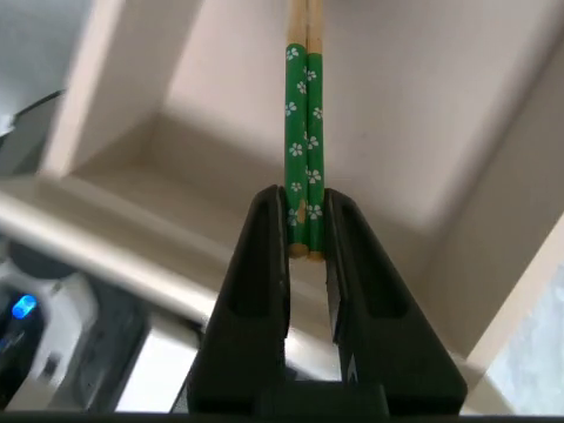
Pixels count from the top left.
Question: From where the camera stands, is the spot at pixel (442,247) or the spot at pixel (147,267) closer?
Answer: the spot at pixel (147,267)

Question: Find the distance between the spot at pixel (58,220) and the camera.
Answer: 22 centimeters

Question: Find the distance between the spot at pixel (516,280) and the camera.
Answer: 26 centimeters

